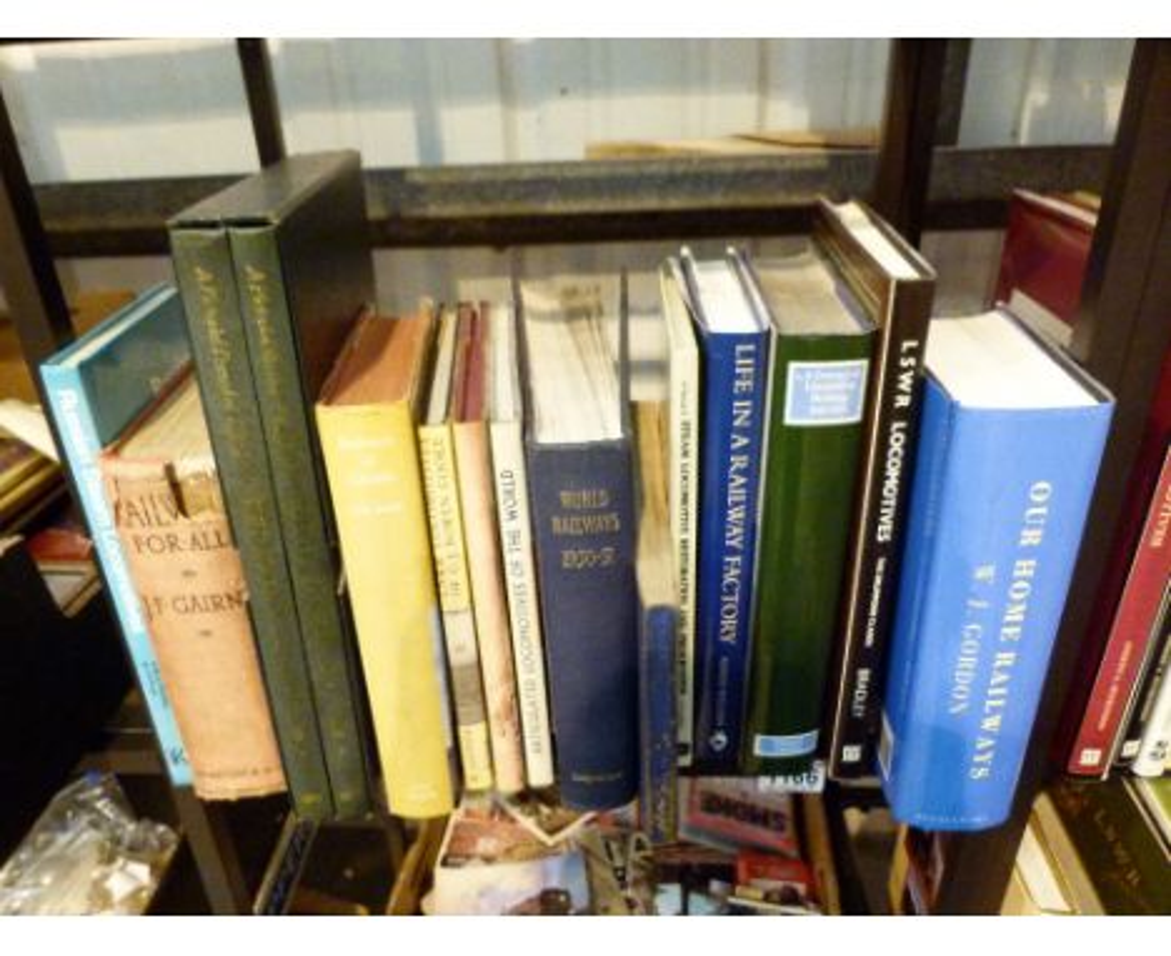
* **the dark green hardcover book at [288, 376] major axis length (centimetres):** 31.5
* **longest extent of the light blue book at [984, 566] (centimetres):** 23.8
* **approx. length of the blue book with white lettering at [724, 499] (centimetres):** 25.4
* **true length of the row of books on shelf at [576, 521] (centimetres):** 48.9
* **the dark green hardcover book at [288, 376] depth value (centimetres):** 53.4
